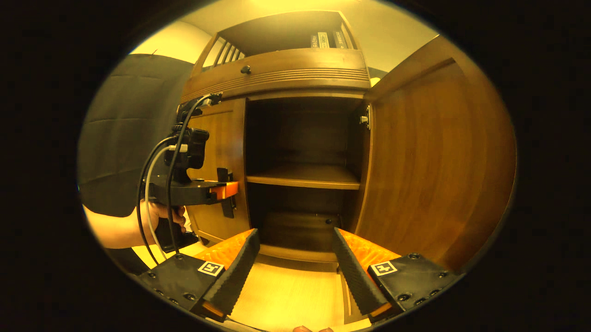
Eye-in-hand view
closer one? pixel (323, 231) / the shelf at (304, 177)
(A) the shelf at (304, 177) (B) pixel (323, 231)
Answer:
(A) the shelf at (304, 177)
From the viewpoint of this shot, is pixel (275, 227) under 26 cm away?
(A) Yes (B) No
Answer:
(B) No
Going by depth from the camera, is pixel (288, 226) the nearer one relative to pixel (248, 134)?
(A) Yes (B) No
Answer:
(B) No
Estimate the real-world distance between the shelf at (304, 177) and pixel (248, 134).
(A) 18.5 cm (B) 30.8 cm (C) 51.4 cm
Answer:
(A) 18.5 cm
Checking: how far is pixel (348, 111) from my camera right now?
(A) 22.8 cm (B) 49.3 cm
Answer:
(B) 49.3 cm
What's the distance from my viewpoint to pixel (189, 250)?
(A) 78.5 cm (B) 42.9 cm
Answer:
(B) 42.9 cm
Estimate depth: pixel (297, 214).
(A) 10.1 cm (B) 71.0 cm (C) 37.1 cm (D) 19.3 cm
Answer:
(B) 71.0 cm
